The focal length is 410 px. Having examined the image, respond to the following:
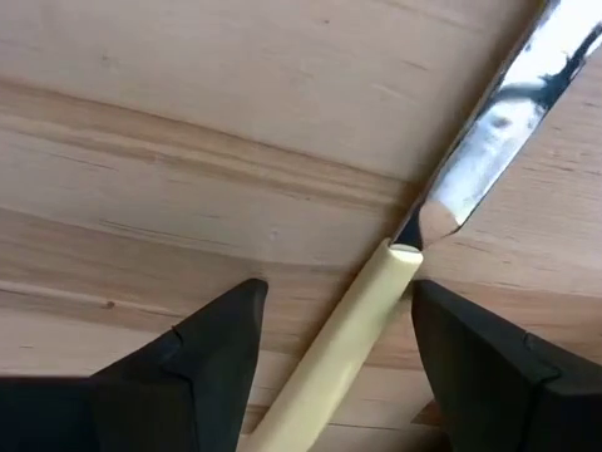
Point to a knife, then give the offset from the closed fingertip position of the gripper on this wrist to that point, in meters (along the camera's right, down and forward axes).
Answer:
(381,283), offset (0.007, -0.008, -0.021)

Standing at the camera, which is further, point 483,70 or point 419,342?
point 419,342

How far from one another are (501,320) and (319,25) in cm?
6.4

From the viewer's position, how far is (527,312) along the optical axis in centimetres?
9.6

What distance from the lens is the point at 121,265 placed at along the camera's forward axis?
0.301 ft

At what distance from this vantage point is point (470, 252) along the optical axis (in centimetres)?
8.7

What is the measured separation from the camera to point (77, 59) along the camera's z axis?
0.07 meters

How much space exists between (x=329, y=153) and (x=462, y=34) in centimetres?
2.7

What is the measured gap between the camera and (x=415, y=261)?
8.6 cm

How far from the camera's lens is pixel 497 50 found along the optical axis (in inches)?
2.41

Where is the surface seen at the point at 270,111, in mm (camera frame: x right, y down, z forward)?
(-5, -19, 67)

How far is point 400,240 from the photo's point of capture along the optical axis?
8.3cm

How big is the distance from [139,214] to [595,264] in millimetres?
97

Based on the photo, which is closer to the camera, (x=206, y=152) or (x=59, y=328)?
(x=206, y=152)

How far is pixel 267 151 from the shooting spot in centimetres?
7.2

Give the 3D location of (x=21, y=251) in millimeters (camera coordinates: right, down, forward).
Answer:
(-62, 6, 90)

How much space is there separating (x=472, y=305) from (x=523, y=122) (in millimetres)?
39
